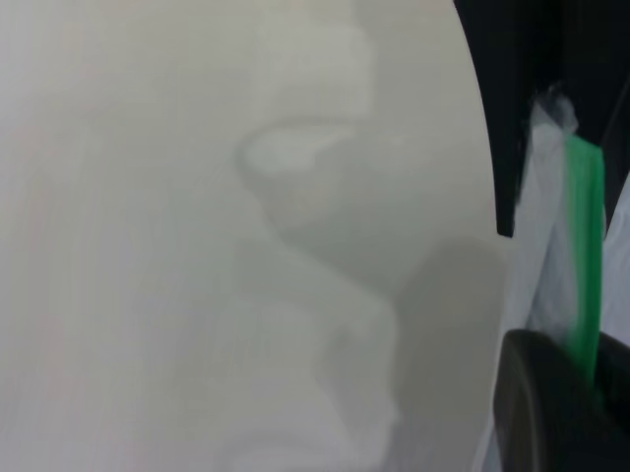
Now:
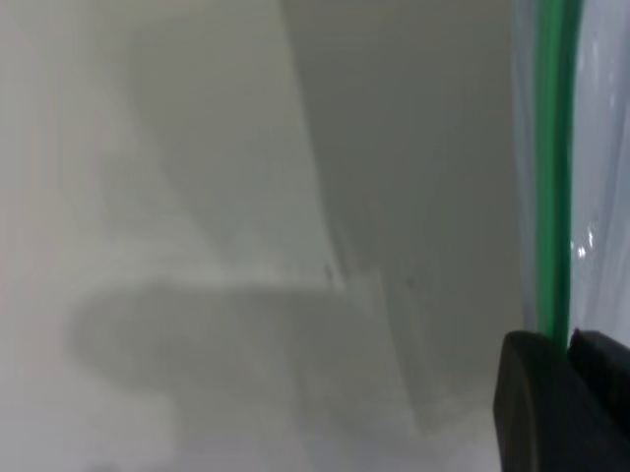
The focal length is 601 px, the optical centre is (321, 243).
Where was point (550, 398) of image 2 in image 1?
on the gripper
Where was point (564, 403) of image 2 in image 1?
on the gripper
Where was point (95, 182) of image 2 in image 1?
out of view
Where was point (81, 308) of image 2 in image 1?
out of view
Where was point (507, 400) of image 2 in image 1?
on the gripper
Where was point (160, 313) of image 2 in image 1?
out of view
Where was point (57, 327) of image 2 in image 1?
out of view
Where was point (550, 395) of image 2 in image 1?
on the gripper
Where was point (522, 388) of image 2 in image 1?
on the gripper
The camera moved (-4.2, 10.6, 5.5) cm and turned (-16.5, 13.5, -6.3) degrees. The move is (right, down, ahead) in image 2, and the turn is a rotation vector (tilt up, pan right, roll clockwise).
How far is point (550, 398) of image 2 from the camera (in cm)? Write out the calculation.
In image 1: it moves with the camera, so can't triangulate
Estimated depth ≈ 9.9 cm
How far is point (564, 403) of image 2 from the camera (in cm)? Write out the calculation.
In image 1: it moves with the camera, so can't triangulate
Estimated depth ≈ 9.8 cm
